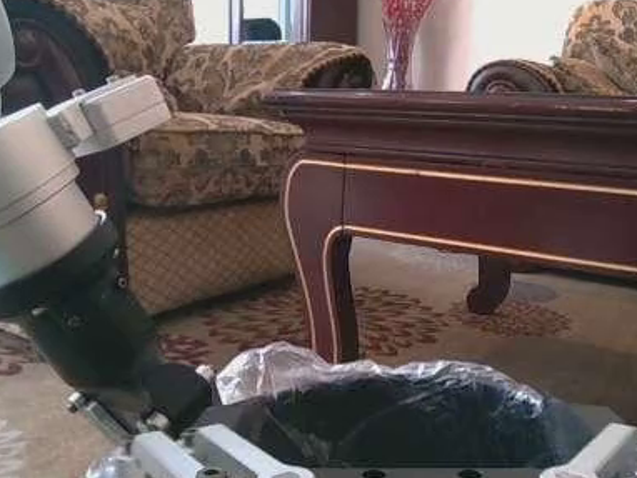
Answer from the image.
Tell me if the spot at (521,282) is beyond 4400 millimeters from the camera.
no
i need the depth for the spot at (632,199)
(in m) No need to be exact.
~0.73 meters
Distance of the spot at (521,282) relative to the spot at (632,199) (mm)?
~1219 millimeters
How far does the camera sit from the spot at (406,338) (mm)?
~1416 millimeters
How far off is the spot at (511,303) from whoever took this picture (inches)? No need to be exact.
~67 inches
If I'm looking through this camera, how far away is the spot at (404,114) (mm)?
~867 millimeters
